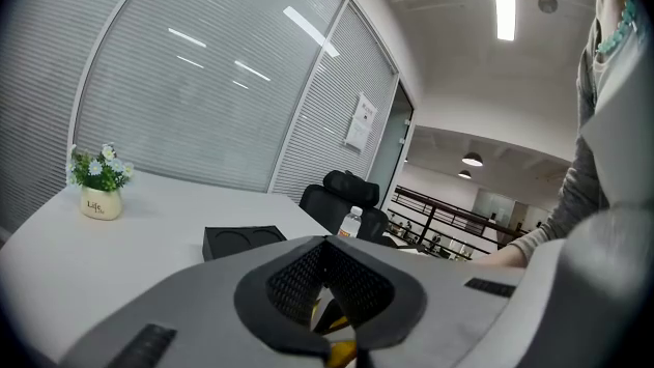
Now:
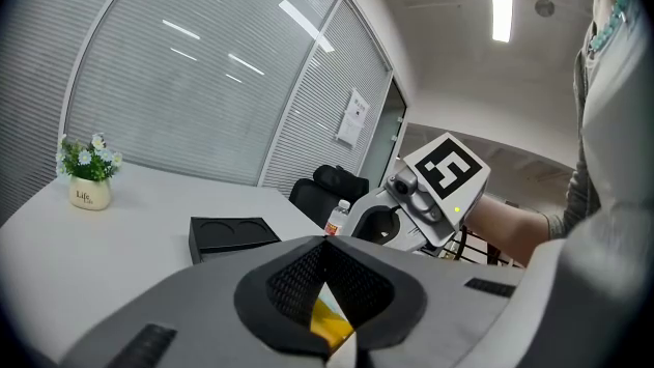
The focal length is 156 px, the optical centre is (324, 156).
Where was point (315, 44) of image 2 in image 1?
[322, 49]
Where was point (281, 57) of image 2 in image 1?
[288, 63]
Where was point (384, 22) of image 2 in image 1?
[388, 25]
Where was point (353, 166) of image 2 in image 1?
[362, 170]
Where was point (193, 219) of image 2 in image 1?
[207, 229]
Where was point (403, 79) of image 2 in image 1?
[409, 81]
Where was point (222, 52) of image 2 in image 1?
[228, 59]
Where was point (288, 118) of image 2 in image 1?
[297, 124]
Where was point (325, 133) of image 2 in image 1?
[334, 138]
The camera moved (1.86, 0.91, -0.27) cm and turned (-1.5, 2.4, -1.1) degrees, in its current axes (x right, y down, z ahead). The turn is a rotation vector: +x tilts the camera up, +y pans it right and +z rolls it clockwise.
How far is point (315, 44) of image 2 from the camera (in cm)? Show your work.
Same point in image 1: (322, 49)
Lens distortion: too large to triangulate
Depth by eye ≈ 94.4 cm
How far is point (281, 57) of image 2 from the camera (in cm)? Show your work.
Same point in image 1: (288, 63)
Lens distortion: too large to triangulate
Depth by eye ≈ 84.2 cm
